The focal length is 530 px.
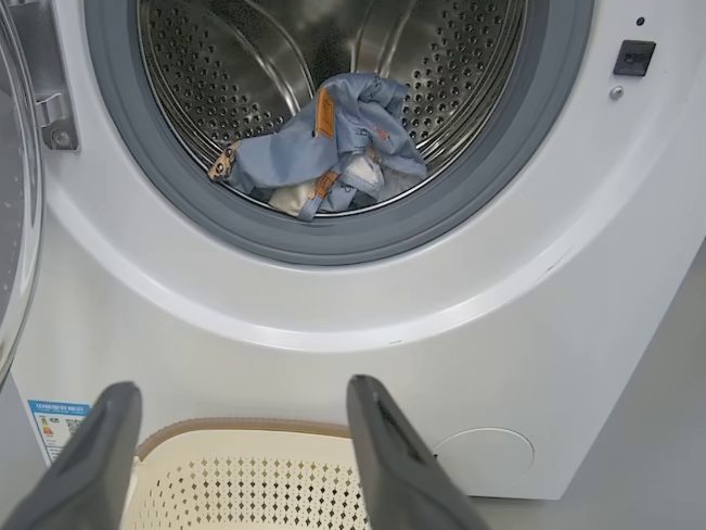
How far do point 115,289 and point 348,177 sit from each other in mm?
227

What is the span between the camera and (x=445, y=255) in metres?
0.436

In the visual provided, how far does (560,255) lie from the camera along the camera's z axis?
1.403 ft

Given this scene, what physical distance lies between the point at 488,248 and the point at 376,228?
88mm

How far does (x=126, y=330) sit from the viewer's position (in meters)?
0.426

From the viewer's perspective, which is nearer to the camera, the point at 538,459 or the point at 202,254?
the point at 202,254

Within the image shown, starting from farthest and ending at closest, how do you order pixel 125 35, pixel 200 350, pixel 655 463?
pixel 655 463 > pixel 200 350 > pixel 125 35

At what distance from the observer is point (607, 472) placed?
63.9cm

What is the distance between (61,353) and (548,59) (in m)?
0.444

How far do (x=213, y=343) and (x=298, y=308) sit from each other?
0.081 meters

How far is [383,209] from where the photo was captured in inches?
17.45

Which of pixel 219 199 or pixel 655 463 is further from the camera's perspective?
pixel 655 463

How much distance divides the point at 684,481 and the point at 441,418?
0.337 m

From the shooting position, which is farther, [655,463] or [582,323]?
[655,463]

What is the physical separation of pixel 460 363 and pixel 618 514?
28.6 cm

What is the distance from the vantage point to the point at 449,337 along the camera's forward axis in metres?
0.454

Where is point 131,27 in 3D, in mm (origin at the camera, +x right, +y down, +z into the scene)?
(-147, -159, 337)

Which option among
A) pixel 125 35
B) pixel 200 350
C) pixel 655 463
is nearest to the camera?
pixel 125 35

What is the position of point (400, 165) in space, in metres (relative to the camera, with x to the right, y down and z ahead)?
(0.040, -0.089, 0.496)

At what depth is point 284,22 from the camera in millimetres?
647

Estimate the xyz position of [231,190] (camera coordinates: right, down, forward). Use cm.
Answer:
(-10.5, -6.4, 44.5)

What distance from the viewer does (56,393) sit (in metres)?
0.461

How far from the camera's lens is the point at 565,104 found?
0.387 m
